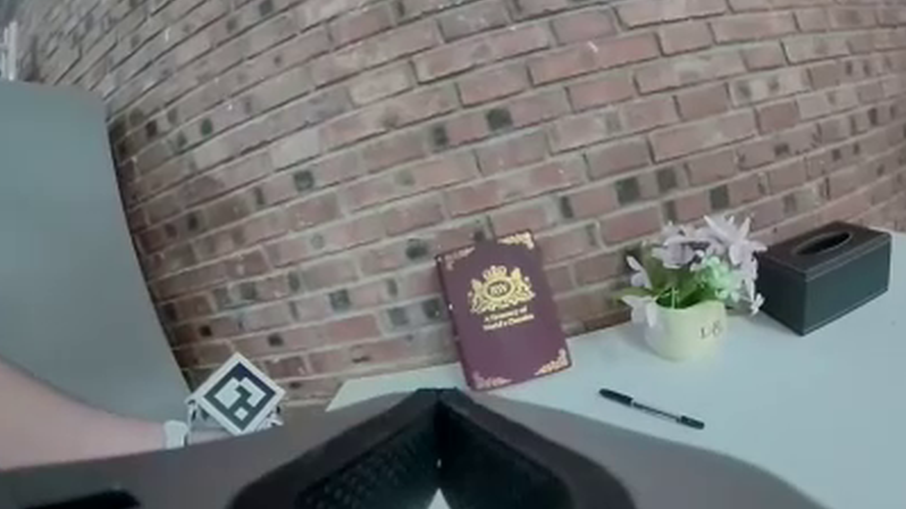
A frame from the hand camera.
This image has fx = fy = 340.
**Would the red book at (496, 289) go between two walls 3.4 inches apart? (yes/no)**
No.

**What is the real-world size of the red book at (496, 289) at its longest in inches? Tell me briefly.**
End to end, the red book at (496, 289) spans about 8.5 inches.

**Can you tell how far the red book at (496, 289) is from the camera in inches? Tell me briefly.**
The red book at (496, 289) sits 20.2 inches from the camera.

